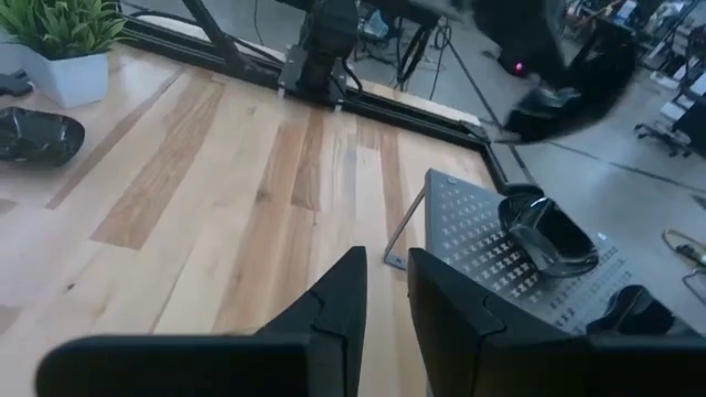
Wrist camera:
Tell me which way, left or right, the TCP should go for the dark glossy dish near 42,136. left
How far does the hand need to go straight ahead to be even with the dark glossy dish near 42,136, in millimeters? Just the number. 282
